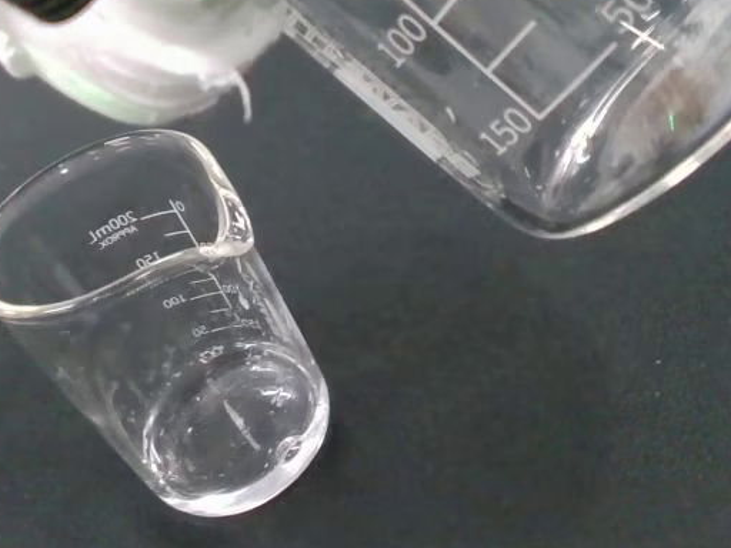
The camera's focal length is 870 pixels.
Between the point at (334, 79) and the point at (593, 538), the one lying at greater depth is the point at (334, 79).
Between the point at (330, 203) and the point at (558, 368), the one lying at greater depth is the point at (330, 203).
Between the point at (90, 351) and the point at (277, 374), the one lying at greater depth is the point at (277, 374).
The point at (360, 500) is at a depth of 253 mm.
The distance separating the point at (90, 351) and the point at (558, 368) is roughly 137 mm.
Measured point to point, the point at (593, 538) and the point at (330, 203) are 175 mm apart.
